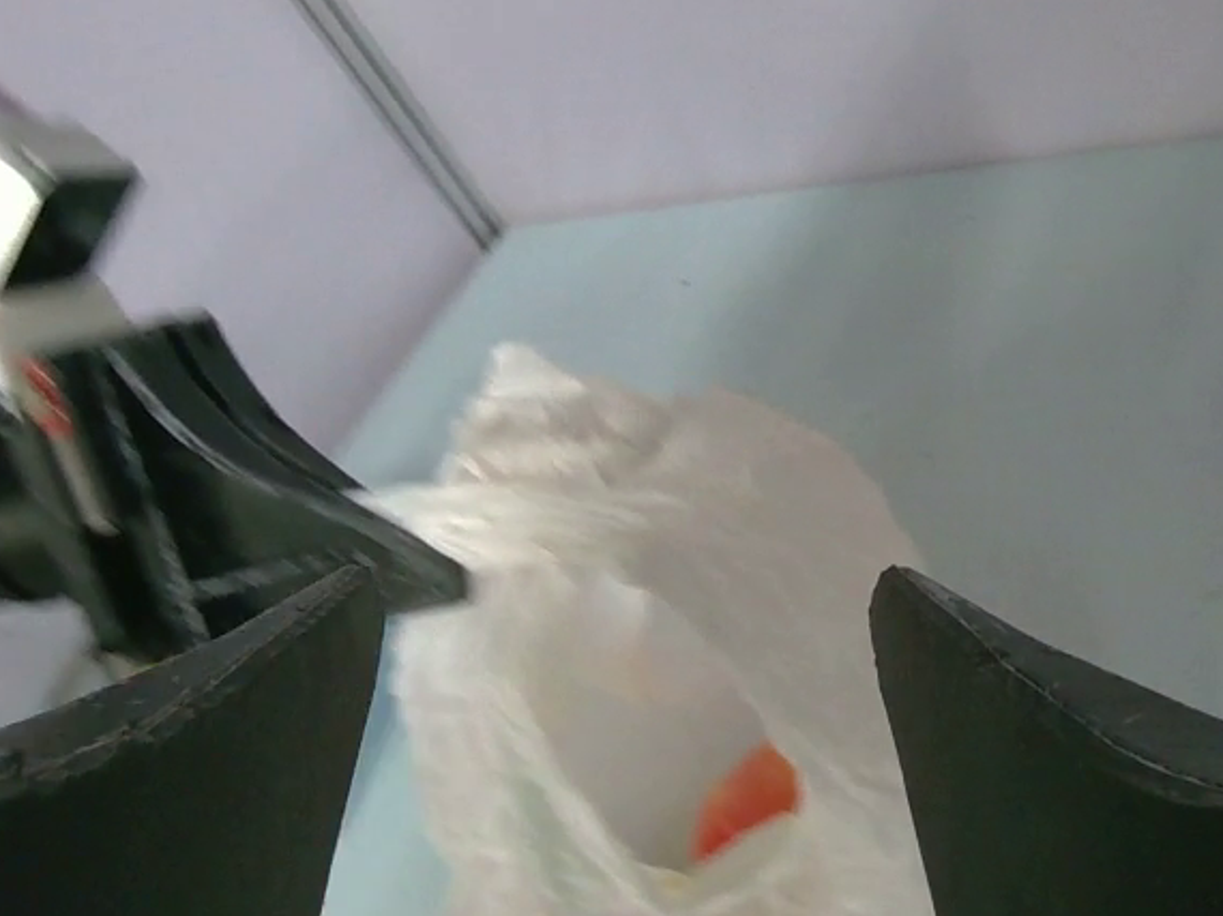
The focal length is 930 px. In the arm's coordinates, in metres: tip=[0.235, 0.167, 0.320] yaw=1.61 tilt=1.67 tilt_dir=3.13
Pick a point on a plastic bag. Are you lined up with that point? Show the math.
Plastic bag: pixel (676, 537)
Spot straight below the gripper: below the image
Offset right in the image ~ -0.022 m
Offset up in the image ~ 0.077 m
Image right, in the arm's axes = (cos(yaw), sin(yaw)) = (cos(1.61), sin(1.61)) = (-0.039, 0.999)
Image up, in the arm's axes = (-sin(yaw), cos(yaw)) = (-0.999, -0.039)
Move = offset right * image right + offset up * image up = -0.022 * (-0.039, 0.999) + 0.077 * (-0.999, -0.039) = (-0.076, -0.025) m
Target = tip + move = (0.235, 0.167) + (-0.076, -0.025) = (0.159, 0.142) m
Distance to move = sqrt((-0.076)**2 + (-0.025)**2) = 0.080 m
Lined up (within 0.02 m)? 0.080 >= 0.02, so no
